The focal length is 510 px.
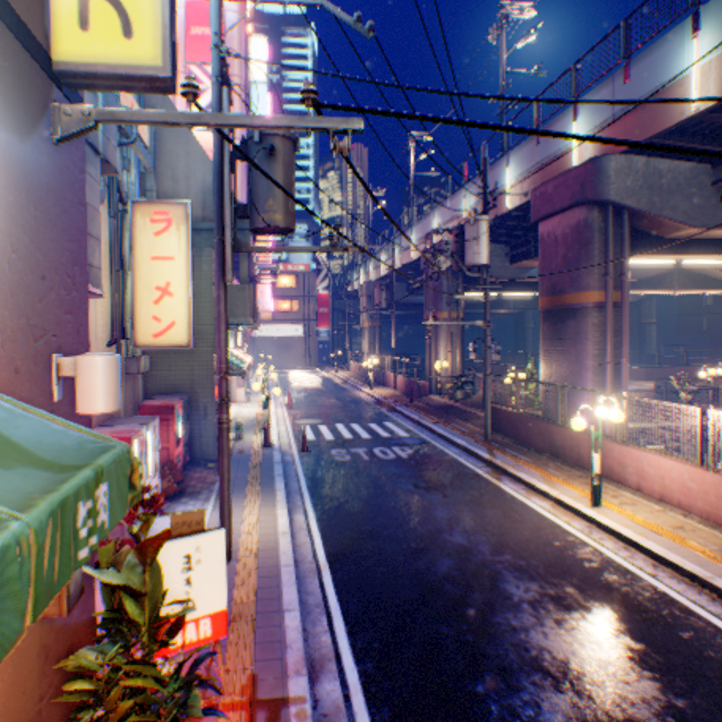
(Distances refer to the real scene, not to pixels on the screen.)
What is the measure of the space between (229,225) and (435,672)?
22.8 feet

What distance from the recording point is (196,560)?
5.36 metres

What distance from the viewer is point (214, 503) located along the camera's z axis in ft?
37.6

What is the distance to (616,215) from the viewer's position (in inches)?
656

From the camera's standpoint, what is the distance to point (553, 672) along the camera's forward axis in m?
6.25

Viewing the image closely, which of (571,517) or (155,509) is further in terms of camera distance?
(571,517)

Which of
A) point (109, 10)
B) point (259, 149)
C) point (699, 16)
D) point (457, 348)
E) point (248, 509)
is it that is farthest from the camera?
point (457, 348)

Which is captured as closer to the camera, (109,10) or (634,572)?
(109,10)

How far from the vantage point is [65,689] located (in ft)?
11.9

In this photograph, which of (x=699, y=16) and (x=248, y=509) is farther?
(x=699, y=16)

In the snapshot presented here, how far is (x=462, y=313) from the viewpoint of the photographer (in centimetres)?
3068

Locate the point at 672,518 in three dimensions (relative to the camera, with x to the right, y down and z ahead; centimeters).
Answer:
(624, 317, 1077)

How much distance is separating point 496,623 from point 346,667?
2.29 m

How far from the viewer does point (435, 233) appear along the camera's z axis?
31722 millimetres

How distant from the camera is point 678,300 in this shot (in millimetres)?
66956

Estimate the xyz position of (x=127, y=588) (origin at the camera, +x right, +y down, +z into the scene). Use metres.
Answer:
(-1.89, 1.83, 4.01)

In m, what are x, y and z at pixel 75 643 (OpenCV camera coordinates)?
(-2.21, 2.17, 3.81)

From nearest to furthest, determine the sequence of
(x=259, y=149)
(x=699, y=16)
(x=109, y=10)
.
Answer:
(x=109, y=10) → (x=259, y=149) → (x=699, y=16)

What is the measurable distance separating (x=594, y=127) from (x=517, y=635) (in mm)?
16266

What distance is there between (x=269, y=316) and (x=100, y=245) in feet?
142

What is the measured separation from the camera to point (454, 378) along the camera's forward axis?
30.8 m

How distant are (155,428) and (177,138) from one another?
364 inches

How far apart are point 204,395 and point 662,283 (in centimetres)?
3122
